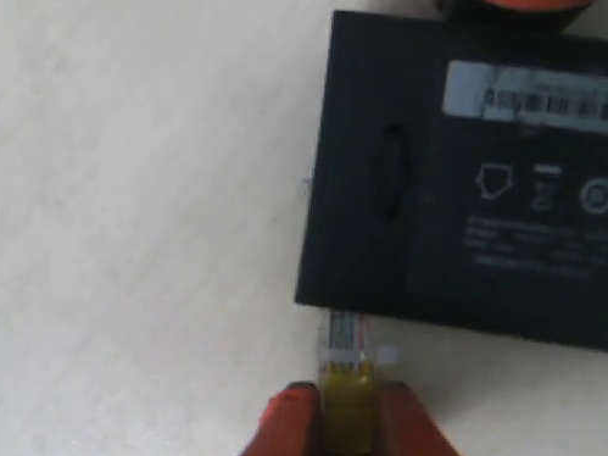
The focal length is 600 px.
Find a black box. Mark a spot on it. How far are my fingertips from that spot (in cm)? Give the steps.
Where the fingertips would meet: pixel (351, 425), depth ≈ 12.0 cm
Black box: pixel (528, 207), depth ≈ 10.5 cm
Ahead = object depth - fingertip depth = 10.5 - 12.0 = -1.5 cm
Right of the fingertips ≈ 3.1 cm
Down from the fingertips ≈ -4.2 cm
Distance = √(ahead² + right² + down²) = √((-1.5)² + 3.1² + (-4.2)²) = 5.4 cm
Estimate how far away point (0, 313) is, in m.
0.135
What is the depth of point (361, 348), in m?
0.112
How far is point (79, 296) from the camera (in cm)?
13.4
